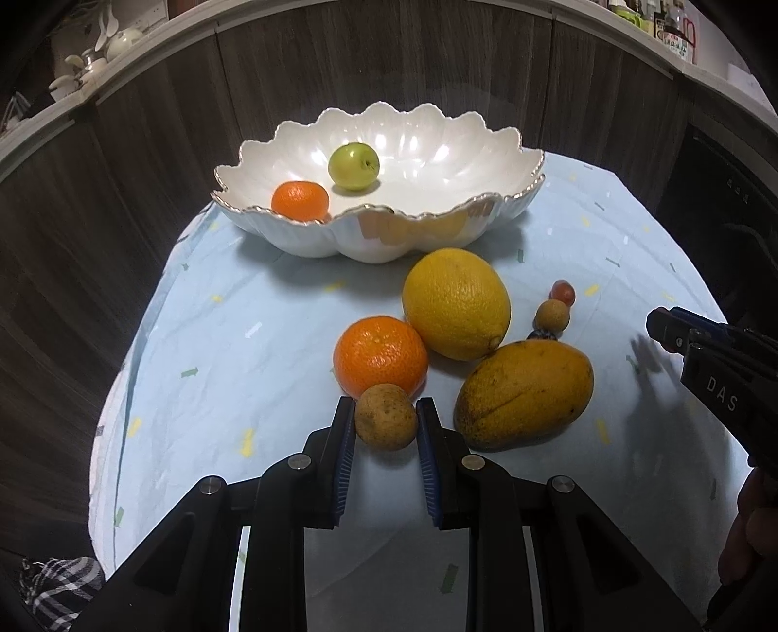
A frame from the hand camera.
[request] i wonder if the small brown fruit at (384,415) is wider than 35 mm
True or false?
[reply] False
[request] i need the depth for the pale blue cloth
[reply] 188 mm
